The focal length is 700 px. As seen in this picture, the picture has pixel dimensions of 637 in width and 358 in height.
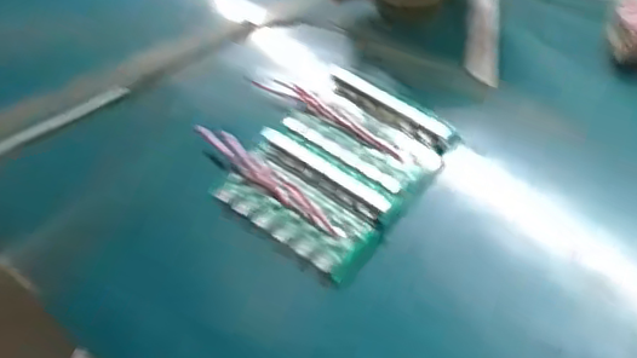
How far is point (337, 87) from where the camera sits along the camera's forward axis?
48.3 cm

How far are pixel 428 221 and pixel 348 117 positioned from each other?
9.2cm

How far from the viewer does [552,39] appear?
19.00 inches

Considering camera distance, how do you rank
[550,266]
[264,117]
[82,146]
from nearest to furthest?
[550,266] < [264,117] < [82,146]

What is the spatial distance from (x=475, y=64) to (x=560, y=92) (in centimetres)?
6.3

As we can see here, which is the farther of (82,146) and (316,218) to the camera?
(82,146)

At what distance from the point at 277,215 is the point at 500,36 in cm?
20.3

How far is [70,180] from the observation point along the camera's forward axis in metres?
0.527

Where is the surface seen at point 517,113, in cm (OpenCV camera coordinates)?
(13.7, -4.5, 46.8)

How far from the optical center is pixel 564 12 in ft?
1.605

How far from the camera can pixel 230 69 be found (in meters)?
0.495

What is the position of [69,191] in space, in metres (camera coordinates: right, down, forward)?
(-0.162, 0.007, 0.527)

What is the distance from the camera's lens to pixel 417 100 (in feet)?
1.547

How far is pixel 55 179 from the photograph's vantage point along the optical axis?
53.3 cm

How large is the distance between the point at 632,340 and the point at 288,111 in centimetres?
25.8

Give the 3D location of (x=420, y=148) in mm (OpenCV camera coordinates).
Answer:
(66, -20, 448)

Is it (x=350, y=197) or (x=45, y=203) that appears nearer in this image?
(x=350, y=197)

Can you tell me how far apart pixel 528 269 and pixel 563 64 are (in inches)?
6.29

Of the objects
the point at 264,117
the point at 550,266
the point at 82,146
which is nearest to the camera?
the point at 550,266

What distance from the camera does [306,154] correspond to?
1.510ft

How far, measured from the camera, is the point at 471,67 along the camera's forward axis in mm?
484

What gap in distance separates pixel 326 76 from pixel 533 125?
0.146 metres

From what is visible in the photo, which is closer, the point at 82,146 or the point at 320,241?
the point at 320,241
